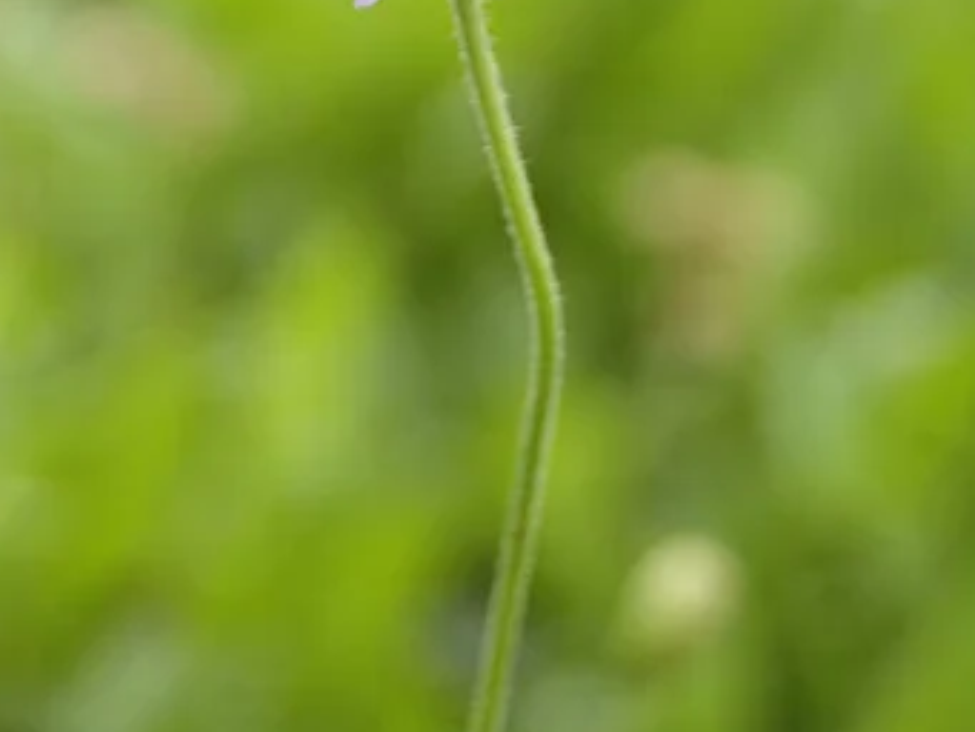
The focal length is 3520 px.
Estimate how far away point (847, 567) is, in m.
0.315
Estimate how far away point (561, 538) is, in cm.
31.6
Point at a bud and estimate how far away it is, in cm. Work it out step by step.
Position in the image: (681, 596)
Edges: (630, 650), (724, 544)
Size in the image = sqrt((724 - 630)^2 + (650 - 544)^2) = 142 px
Real size ≈ 1.0 cm
Distance = focal length * real size / size in the image = 3520 * 1.0 / 142 = 24.8 cm
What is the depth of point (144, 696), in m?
0.292
